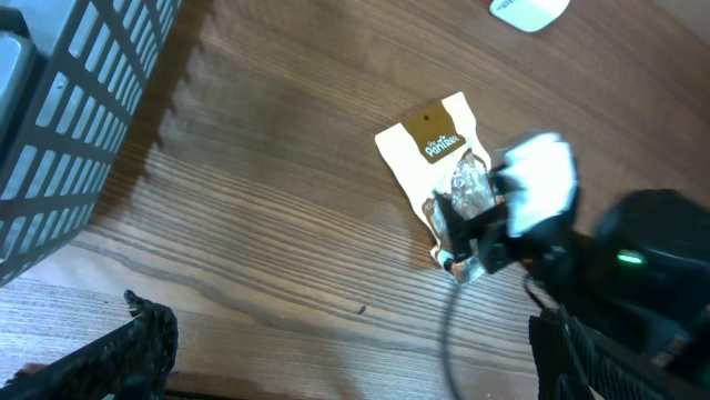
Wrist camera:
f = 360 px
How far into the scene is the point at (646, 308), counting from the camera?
Close to 22.6 cm.
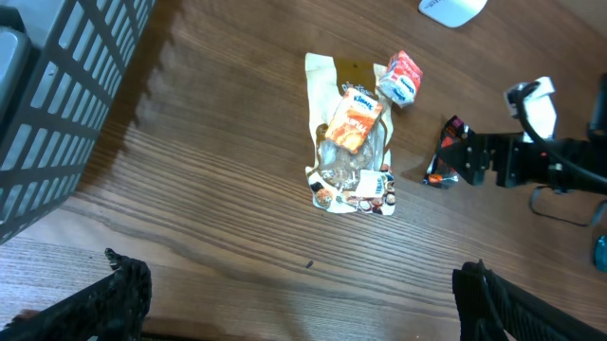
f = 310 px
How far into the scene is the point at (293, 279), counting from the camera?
Close to 43.6 cm.
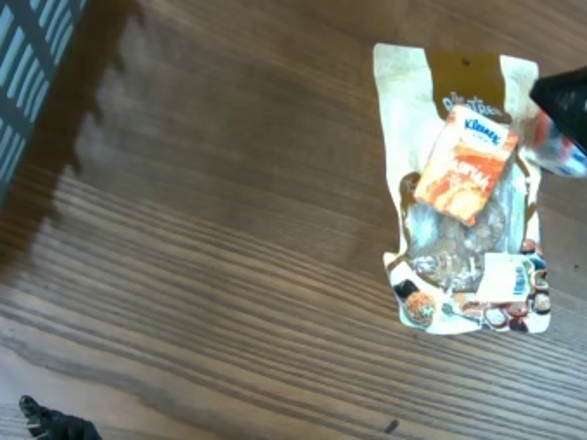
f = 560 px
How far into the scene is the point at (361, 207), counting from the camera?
Close to 43.2 cm.
